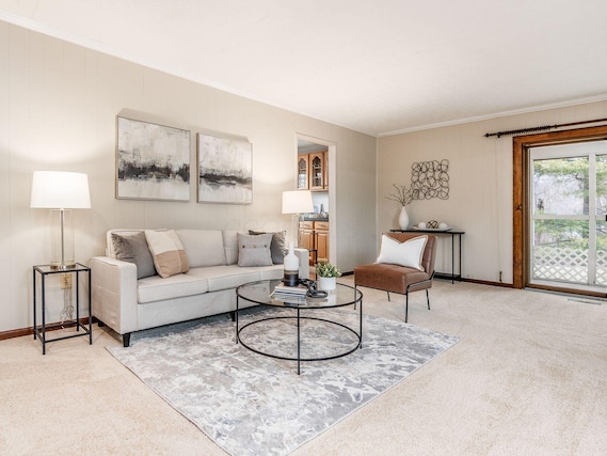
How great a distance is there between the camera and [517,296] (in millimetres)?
4717

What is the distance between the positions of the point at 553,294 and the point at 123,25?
18.4 ft

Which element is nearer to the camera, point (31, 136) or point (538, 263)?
point (31, 136)

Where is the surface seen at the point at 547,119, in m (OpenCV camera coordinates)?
(3.22, -1.44, 4.98)

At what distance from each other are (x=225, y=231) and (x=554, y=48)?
3.53 meters

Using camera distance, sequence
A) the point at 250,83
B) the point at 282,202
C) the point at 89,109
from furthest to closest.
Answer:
the point at 282,202, the point at 250,83, the point at 89,109

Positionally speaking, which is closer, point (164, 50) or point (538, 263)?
point (164, 50)

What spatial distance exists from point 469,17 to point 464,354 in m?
2.49

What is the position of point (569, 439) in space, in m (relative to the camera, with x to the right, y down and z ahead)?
(1.19, 0.95, 1.69)

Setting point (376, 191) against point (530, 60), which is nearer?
point (530, 60)

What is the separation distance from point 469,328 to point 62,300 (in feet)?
11.7

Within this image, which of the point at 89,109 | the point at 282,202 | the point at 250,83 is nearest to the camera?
the point at 89,109

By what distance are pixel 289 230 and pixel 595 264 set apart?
4.06 metres

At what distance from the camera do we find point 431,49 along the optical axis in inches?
131

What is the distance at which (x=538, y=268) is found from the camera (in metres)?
5.43

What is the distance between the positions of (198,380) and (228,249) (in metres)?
1.87

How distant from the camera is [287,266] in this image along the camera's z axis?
9.45 ft

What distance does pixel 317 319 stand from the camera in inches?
131

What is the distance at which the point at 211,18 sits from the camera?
278 centimetres

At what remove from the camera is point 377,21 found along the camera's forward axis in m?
2.85

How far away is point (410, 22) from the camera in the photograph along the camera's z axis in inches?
113

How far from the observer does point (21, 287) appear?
9.39 ft

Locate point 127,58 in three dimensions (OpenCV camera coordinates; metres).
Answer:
(-1.66, -1.60, 3.40)
